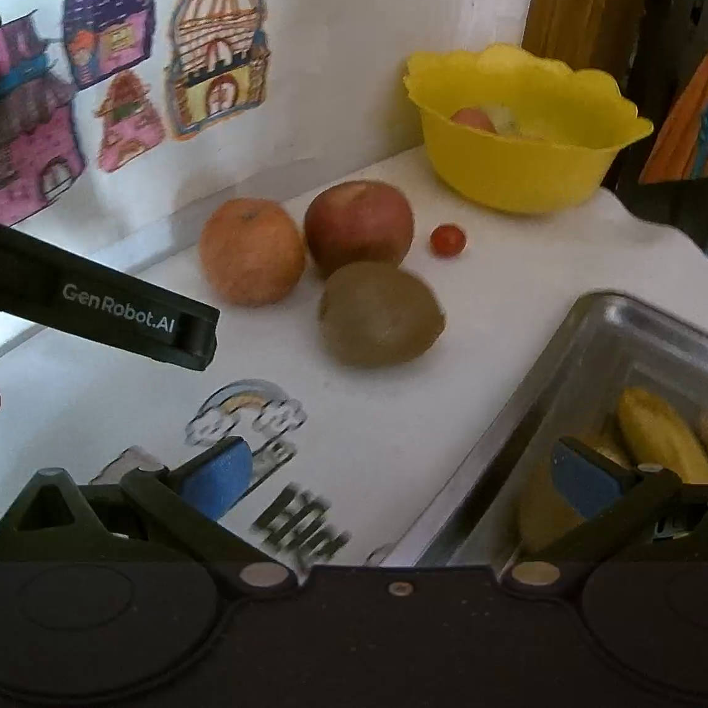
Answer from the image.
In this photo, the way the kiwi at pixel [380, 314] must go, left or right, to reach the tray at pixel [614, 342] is right.
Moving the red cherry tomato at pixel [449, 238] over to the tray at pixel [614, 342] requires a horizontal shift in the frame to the right.
